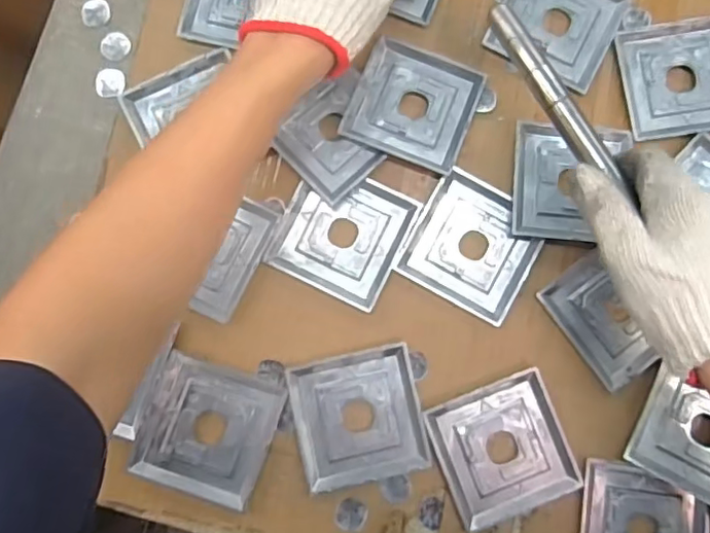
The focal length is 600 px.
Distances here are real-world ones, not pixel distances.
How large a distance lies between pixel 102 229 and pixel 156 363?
18.4 centimetres

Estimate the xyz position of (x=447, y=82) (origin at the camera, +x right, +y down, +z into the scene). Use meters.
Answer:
(0.072, -0.143, 0.451)

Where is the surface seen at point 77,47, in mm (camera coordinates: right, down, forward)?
(-217, -174, 482)

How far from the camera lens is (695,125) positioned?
0.430 metres

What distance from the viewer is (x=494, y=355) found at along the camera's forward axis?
43.7cm

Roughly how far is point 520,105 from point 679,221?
17.6 centimetres

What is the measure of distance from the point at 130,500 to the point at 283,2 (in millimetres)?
361

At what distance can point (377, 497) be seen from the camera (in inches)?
17.53

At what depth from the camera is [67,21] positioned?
483 millimetres

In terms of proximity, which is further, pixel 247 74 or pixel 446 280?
pixel 446 280

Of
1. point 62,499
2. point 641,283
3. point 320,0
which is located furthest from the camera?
point 320,0

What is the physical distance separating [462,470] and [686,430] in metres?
0.159

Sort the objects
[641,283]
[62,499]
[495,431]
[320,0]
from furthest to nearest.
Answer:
[495,431], [320,0], [641,283], [62,499]

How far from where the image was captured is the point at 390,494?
17.31 inches

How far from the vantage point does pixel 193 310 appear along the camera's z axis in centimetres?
45.5

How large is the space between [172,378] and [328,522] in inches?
5.99

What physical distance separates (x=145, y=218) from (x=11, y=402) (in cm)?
9.7

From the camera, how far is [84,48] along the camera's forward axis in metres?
0.481

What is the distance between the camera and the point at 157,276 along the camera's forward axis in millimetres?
311

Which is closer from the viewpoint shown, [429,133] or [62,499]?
[62,499]

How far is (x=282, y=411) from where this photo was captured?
0.451 metres

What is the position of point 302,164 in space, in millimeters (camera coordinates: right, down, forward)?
(-38, -77, 445)

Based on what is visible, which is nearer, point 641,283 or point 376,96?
point 641,283
